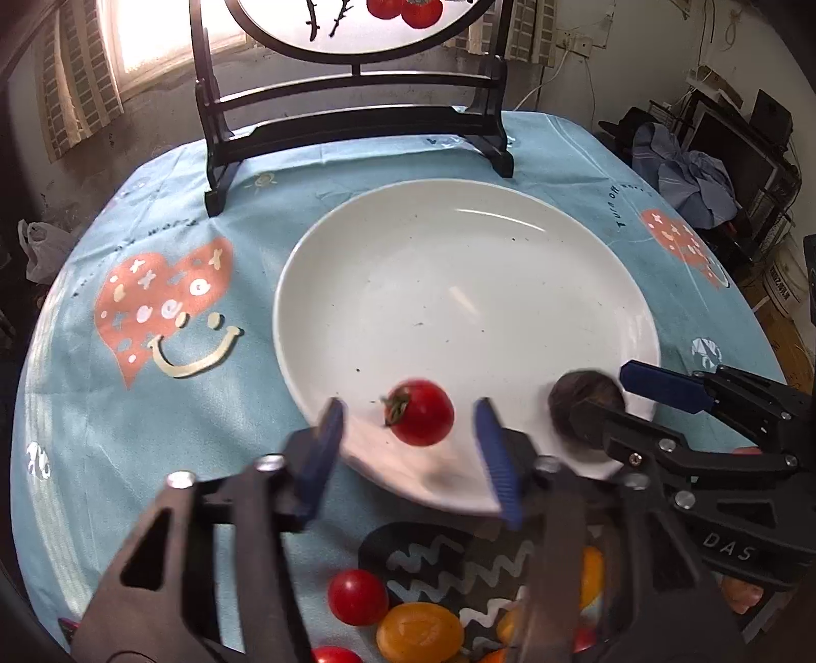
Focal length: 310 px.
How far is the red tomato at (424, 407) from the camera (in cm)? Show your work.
Actual span ≈ 2.5 cm
Edge pixels: (396, 436), (442, 390)
Apparent span = √((442 - 396)² + (436 - 390)²) = 65 px
Distance = focal length · actual span / apparent span = 310 · 2.5 / 65 = 11.9 cm
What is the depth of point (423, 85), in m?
0.775
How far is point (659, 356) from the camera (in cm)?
15.9
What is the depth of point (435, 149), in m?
0.362
